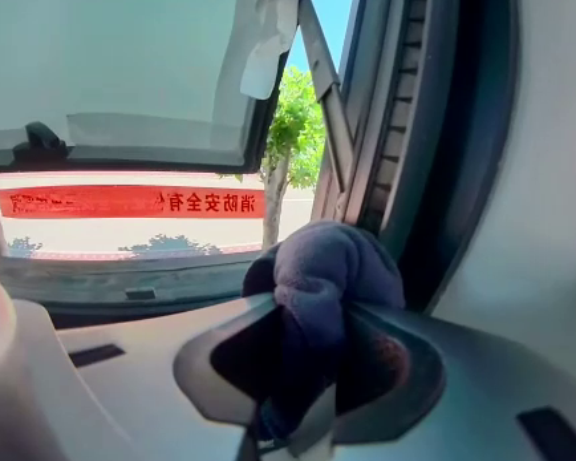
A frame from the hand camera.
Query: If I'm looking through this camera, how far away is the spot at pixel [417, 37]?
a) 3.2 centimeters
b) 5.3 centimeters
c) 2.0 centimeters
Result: b) 5.3 centimeters
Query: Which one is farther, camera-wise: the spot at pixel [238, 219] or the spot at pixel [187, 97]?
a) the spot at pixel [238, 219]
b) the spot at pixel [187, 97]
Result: a) the spot at pixel [238, 219]
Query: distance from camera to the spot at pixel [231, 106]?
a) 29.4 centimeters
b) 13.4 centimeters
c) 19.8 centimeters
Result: a) 29.4 centimeters
